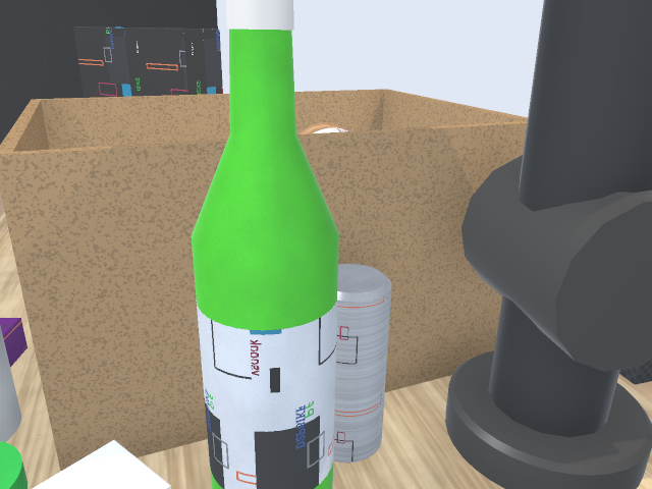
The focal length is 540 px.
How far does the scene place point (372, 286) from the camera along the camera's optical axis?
0.341 meters

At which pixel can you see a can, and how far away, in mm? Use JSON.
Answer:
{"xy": [361, 361], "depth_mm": 347}

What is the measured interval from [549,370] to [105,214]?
29.1 cm

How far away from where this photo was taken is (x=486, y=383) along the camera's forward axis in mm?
413

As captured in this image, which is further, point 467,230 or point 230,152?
point 467,230

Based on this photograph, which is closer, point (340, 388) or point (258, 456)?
point (258, 456)

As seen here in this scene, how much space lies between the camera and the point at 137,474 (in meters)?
0.242

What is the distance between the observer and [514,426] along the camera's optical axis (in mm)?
368

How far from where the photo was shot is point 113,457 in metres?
0.251

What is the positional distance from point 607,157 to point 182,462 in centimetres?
33.5

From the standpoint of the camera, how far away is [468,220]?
388mm

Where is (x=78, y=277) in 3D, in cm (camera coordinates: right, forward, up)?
(-14.8, 32.4, -2.0)

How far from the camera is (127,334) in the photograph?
0.349 metres

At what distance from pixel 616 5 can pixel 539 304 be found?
0.525ft

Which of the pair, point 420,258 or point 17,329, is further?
point 17,329

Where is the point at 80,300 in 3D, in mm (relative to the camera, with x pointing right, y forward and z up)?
(-149, 329, -34)

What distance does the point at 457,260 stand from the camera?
43.7cm

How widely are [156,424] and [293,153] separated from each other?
0.773 ft
